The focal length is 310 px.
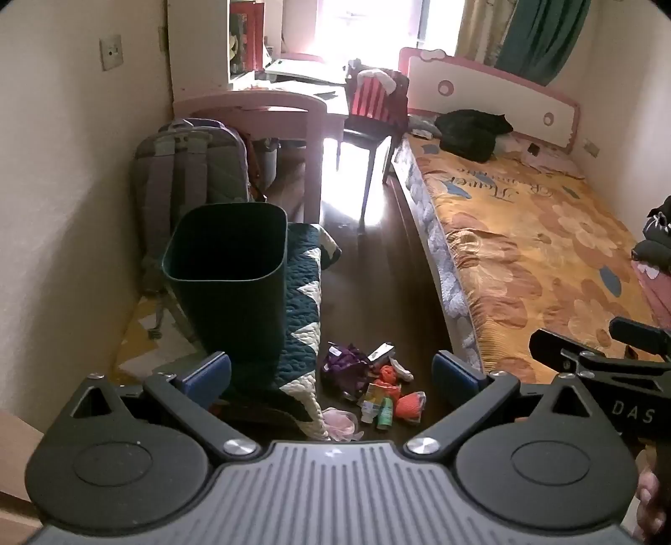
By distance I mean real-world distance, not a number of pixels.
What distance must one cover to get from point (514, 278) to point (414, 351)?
0.478 m

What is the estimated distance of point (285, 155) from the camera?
2.086 meters

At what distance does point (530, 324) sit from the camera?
0.786m

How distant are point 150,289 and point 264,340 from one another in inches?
15.82

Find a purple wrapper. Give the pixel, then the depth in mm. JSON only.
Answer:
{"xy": [342, 365], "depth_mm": 1001}

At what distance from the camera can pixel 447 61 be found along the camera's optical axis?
1.559m

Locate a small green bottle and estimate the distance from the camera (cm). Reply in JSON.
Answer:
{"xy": [384, 413], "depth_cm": 93.8}

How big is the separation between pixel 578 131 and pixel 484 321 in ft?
7.249

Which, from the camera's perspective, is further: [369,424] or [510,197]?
[510,197]

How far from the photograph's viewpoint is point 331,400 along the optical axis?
3.252ft

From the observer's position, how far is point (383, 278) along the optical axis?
1.435 meters

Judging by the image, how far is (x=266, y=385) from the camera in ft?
2.139

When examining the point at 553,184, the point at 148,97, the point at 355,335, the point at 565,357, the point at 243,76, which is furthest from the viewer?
the point at 553,184

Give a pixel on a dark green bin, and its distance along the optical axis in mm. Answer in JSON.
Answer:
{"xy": [227, 268], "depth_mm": 702}

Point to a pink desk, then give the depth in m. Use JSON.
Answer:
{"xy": [260, 109], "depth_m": 0.847}

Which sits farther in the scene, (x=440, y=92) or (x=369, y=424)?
(x=440, y=92)

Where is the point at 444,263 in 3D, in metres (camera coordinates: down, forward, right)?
(-0.059, 1.086, 0.406)

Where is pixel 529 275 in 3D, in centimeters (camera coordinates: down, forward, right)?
(-1.4, 93.1, 68.1)

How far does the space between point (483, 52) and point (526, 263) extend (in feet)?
5.310

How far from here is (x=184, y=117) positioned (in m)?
0.823

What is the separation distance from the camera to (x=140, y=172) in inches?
25.31

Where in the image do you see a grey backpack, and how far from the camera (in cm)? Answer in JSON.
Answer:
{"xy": [189, 176], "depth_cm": 66.8}

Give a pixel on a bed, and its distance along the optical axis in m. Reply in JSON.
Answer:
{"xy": [524, 235], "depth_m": 1.095}
